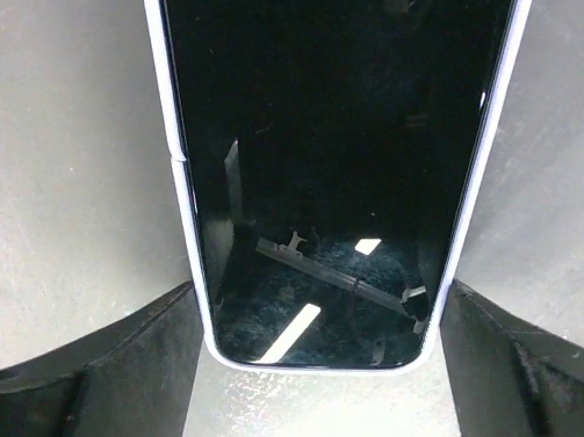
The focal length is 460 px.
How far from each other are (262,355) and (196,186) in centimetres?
6.6

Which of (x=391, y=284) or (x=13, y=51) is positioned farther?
(x=391, y=284)

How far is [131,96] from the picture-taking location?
112 mm

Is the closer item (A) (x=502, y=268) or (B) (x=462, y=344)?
(B) (x=462, y=344)

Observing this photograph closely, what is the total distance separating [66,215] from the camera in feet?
0.440

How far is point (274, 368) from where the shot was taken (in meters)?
0.155

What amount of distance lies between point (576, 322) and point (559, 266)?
3.0 cm

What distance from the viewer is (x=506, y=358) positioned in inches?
3.43

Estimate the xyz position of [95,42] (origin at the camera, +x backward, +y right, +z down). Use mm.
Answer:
(-105, -44, -40)

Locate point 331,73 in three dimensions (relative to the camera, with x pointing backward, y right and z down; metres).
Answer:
(-0.098, 0.009, -0.031)

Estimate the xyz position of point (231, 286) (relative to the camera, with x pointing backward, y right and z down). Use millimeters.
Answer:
(-135, -18, 20)

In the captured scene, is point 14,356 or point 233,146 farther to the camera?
point 14,356

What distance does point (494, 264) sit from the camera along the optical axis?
0.450 ft

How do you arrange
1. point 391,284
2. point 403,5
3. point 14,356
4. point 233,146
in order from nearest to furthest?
1. point 403,5
2. point 233,146
3. point 391,284
4. point 14,356

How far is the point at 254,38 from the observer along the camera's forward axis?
0.311ft

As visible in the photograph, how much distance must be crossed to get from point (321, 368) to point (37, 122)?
0.367 ft

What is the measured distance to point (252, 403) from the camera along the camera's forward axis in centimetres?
18.7

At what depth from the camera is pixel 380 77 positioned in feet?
0.320

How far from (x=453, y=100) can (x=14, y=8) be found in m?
0.098

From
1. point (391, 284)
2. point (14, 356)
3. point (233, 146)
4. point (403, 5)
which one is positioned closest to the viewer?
point (403, 5)

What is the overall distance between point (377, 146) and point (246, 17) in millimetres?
40

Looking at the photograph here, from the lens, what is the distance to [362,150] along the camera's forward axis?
4.24 inches

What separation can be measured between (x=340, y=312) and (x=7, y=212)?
10.2 cm
